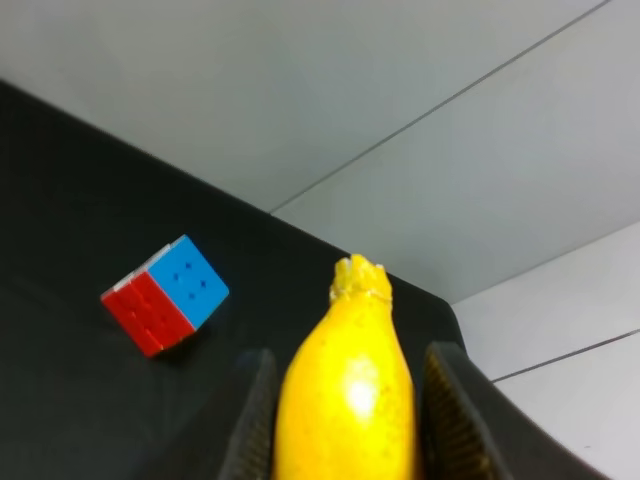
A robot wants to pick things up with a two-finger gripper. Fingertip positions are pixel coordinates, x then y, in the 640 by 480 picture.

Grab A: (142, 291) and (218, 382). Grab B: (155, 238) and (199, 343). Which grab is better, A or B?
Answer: B

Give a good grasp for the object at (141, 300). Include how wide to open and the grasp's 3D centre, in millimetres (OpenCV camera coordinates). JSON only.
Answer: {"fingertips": [[130, 255], [198, 336]], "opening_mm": 78, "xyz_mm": [-114, 44, 450]}

